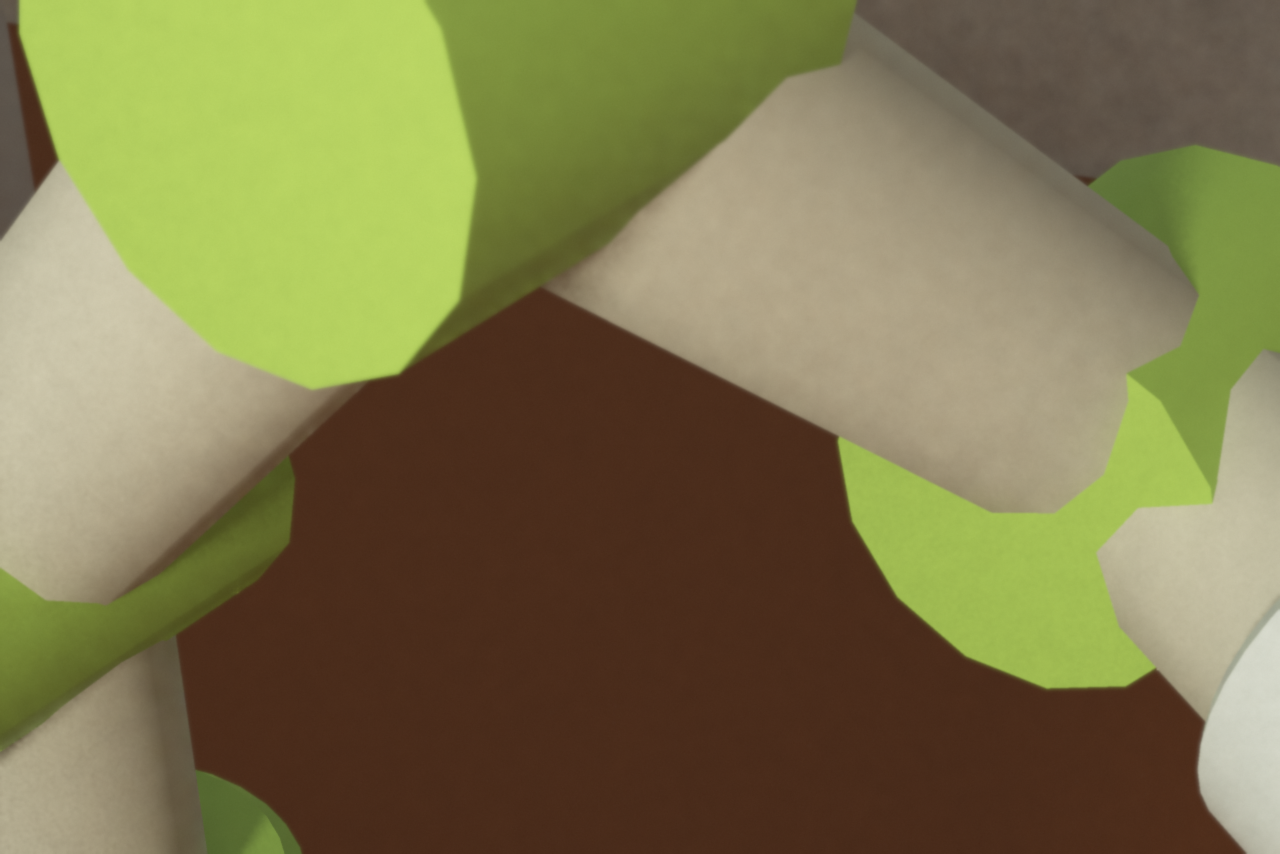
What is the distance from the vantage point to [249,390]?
31.8 cm

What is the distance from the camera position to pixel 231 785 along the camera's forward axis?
49.3 centimetres

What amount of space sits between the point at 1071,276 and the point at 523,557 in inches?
66.78

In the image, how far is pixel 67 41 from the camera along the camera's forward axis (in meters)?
0.27

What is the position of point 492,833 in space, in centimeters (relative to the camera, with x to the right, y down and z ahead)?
(-11.2, 30.9, 171.8)

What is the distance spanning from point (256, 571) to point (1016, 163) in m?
0.17

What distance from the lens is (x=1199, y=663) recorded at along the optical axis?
362 mm

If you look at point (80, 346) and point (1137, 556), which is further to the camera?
point (1137, 556)

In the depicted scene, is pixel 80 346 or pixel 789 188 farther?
pixel 80 346

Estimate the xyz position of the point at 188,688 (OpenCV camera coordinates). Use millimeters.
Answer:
(-374, 217, 1871)

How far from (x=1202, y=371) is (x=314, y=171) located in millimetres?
173

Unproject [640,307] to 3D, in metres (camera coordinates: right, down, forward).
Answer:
(0.000, -0.016, 0.308)

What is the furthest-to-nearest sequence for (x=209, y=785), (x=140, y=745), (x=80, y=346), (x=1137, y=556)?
1. (x=209, y=785)
2. (x=140, y=745)
3. (x=1137, y=556)
4. (x=80, y=346)

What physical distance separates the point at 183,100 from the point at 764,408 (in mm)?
1986

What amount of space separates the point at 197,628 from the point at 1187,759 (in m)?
0.83

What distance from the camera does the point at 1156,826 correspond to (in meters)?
1.72

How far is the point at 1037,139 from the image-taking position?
2.69 metres

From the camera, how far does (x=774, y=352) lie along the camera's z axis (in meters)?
0.32

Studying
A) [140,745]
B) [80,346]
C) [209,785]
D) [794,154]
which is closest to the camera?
[794,154]

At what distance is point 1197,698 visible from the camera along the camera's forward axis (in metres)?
0.37

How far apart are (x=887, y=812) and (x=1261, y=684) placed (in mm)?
1423

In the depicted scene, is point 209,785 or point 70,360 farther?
point 209,785

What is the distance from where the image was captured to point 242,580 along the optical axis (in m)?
0.43
